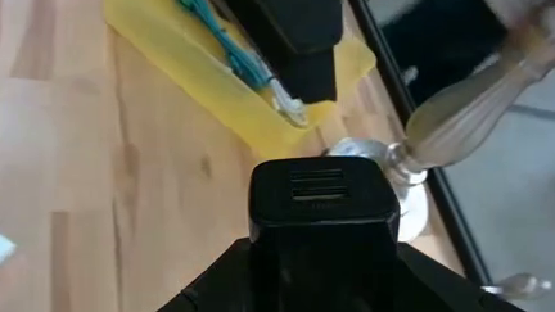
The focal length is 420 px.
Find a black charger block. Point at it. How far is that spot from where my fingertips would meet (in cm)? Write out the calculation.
Where the fingertips would meet: pixel (328, 262), depth ≈ 10.9 cm
Black charger block: pixel (321, 240), depth ≈ 8.7 cm
Forward = object depth - fingertip depth = 8.7 - 10.9 = -2.2 cm
Right of the fingertips ≈ -0.3 cm
Down from the fingertips ≈ -0.8 cm
Straight-line distance = sqrt(forward^2 + right^2 + down^2) = sqrt((-2.2)^2 + (-0.3)^2 + (-0.8)^2) = 2.4 cm
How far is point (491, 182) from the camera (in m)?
2.186
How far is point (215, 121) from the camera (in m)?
0.426
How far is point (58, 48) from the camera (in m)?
0.390
